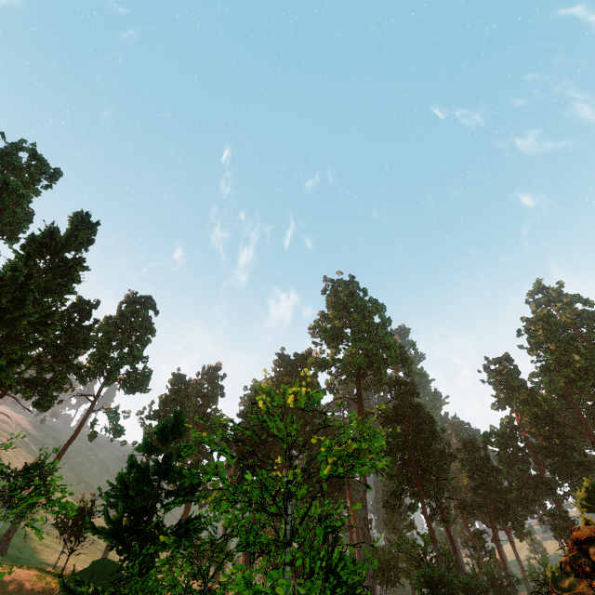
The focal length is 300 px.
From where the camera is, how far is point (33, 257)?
31781 millimetres

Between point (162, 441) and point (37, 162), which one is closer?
point (162, 441)

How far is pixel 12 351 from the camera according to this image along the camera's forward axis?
28641 mm

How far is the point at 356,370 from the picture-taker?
1921 inches

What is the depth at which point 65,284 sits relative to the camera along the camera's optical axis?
32.2 meters

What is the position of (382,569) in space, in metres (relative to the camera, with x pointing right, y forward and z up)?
(12.30, 43.03, -39.33)

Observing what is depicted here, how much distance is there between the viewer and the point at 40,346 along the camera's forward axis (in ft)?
99.1

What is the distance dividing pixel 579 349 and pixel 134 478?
215 ft

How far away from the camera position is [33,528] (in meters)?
8.85

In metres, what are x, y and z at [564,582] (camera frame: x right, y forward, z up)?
(8.67, 9.65, -9.24)

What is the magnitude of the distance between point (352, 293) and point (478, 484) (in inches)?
1472

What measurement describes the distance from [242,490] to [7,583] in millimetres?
18270

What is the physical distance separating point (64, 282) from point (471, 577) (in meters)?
66.6

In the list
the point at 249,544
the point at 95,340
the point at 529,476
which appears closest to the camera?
the point at 249,544

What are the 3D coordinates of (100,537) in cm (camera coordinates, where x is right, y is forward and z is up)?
(-1098, 1661, -1342)

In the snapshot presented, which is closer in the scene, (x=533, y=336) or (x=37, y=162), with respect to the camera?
(x=37, y=162)

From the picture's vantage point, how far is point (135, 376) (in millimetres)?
36750

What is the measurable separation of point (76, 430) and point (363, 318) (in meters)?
45.6

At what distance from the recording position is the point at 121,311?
137 feet

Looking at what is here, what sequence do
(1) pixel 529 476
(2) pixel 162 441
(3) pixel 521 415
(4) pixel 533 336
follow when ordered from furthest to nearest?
(4) pixel 533 336
(3) pixel 521 415
(1) pixel 529 476
(2) pixel 162 441

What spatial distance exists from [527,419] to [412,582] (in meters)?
39.2

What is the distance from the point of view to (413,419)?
151ft

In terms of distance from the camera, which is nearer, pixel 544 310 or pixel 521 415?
pixel 521 415
